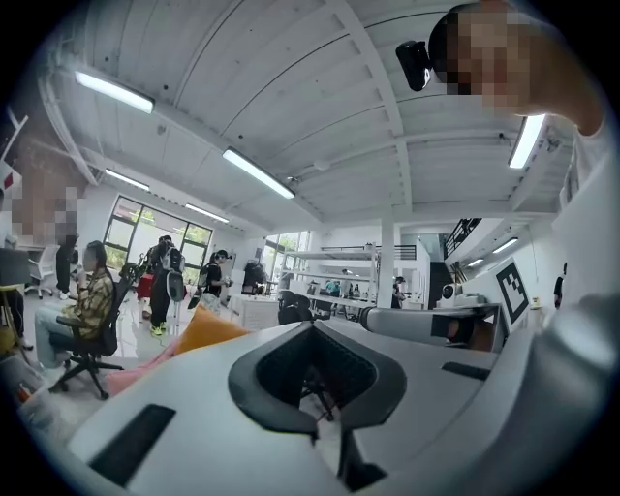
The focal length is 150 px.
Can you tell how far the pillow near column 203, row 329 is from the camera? 0.59 meters
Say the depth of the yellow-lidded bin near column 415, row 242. I can't tell, because I don't see any yellow-lidded bin.
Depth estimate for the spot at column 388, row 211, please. 2.60 meters
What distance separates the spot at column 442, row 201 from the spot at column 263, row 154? 3.17 meters
